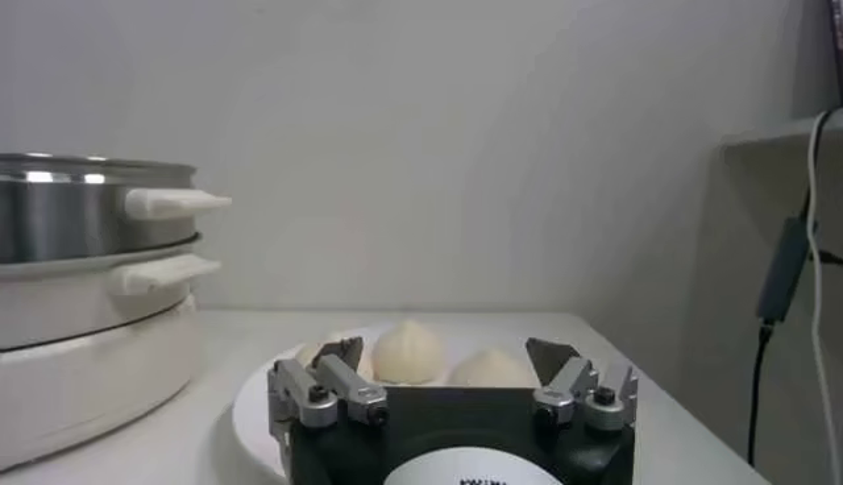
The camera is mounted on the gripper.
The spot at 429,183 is 7.9 inches above the table.
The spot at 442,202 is 6.7 inches above the table.
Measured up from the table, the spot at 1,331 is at 4.0 inches.
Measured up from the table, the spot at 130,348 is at 2.6 inches.
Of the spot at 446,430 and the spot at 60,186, the spot at 60,186 is higher.
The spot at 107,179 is 8.0 inches above the table.
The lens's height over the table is 8.4 inches.
